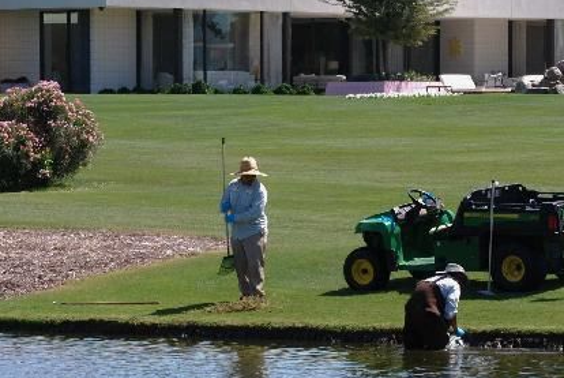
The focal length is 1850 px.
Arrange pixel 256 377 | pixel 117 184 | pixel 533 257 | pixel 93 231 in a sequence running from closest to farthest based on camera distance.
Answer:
pixel 256 377 → pixel 533 257 → pixel 93 231 → pixel 117 184

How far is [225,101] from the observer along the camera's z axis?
6608cm

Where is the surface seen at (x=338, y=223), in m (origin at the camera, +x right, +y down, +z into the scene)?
(0.99, 0.60, 32.57)

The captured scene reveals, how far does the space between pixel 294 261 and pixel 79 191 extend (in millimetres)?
13892

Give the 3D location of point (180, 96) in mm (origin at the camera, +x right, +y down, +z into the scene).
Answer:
(-3768, -3441, 69158)

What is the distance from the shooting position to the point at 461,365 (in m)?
20.8

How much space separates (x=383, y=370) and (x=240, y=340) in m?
3.04

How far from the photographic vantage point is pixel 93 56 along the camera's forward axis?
246ft

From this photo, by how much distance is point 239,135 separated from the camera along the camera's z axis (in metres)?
53.4

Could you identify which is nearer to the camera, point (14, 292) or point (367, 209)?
point (14, 292)

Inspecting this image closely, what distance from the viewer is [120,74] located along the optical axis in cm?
7655

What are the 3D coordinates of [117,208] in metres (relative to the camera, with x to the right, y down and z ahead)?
(-3.22, 0.38, 36.55)

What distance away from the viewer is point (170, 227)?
107 ft

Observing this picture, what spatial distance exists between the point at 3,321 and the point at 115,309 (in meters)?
1.47

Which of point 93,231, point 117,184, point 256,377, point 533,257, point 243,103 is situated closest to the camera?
point 256,377

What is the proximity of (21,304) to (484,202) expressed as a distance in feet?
21.5

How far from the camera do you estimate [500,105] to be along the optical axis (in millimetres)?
61760

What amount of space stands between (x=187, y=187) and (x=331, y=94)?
32.2 m

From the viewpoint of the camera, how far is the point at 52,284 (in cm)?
2701

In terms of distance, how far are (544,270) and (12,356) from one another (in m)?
7.11

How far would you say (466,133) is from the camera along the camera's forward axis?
53018 millimetres

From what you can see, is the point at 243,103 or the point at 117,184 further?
the point at 243,103

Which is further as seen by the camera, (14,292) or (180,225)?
(180,225)
